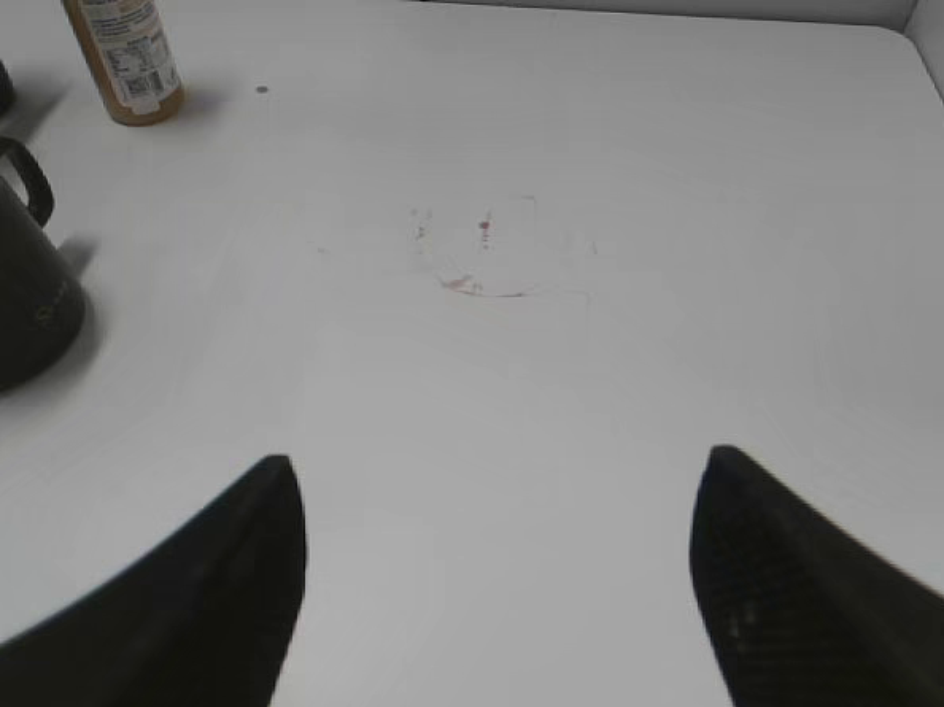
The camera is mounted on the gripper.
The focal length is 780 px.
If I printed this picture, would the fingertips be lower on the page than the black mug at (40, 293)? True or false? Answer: True
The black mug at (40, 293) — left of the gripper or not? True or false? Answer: True
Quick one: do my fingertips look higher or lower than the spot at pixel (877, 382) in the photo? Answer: Lower
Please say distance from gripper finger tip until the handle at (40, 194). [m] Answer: Roughly 0.414 metres
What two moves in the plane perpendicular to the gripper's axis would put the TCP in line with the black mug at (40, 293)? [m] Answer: 0.214 metres left; 0.055 metres down
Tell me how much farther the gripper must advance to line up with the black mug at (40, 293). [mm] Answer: Roughly 255 millimetres
